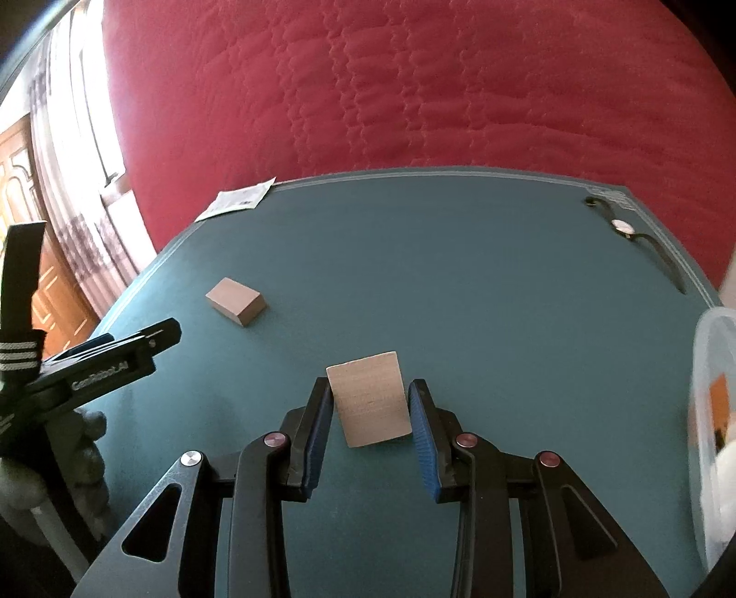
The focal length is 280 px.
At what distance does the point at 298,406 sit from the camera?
0.496 feet

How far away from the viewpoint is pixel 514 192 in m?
0.304

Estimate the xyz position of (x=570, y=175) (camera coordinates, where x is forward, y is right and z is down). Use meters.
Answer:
(0.342, 0.328, -0.226)

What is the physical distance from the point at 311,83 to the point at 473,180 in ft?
1.014

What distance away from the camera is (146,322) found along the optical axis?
0.784ft

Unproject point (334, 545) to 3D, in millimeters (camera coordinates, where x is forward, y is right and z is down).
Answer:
(95, -16, 103)

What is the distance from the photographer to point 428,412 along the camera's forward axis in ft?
0.299

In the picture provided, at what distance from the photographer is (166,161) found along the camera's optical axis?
49.0cm

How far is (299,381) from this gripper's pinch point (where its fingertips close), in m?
0.056

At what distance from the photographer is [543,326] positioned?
0.528 ft

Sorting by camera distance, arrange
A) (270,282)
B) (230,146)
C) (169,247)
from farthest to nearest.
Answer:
(230,146) > (169,247) > (270,282)

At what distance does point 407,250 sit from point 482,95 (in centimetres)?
31.1

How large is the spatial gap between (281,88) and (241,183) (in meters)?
0.217

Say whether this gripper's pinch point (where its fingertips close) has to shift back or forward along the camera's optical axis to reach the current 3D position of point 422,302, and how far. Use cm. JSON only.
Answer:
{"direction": "forward", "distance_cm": 6.5}

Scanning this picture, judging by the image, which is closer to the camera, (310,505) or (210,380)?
(310,505)

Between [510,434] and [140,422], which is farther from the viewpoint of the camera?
[140,422]

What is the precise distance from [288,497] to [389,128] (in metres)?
0.473

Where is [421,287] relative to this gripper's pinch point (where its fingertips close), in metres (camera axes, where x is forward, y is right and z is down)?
(0.077, 0.036, -0.055)

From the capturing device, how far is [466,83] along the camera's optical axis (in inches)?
11.92

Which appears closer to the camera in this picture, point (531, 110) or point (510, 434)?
point (510, 434)

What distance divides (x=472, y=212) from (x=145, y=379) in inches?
14.03

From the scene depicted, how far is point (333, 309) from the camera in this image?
20.4cm

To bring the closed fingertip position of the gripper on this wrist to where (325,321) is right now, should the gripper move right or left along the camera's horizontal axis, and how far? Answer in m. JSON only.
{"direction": "left", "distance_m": 0.032}

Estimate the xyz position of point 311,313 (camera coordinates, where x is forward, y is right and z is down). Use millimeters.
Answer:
(205, -43, 0)

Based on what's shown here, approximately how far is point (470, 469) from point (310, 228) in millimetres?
291

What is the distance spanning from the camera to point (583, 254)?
204 mm

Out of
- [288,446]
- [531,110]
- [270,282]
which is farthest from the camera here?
[531,110]
